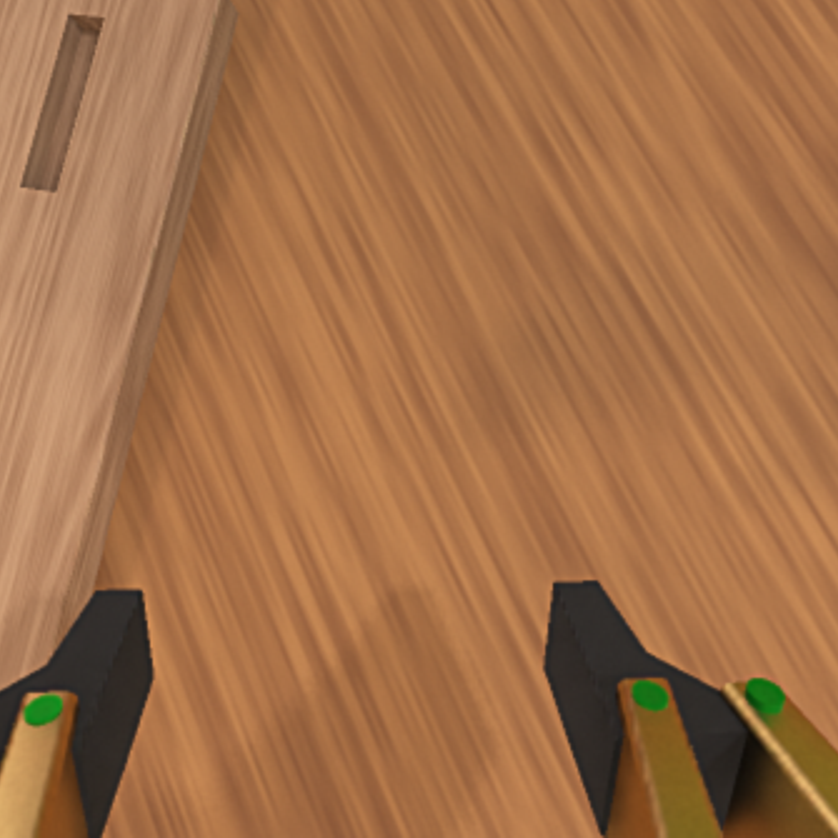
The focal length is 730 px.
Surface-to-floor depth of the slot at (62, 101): 0.7 cm
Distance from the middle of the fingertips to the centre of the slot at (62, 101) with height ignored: 14.4 cm
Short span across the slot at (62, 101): 1.1 cm
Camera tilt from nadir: 8 deg
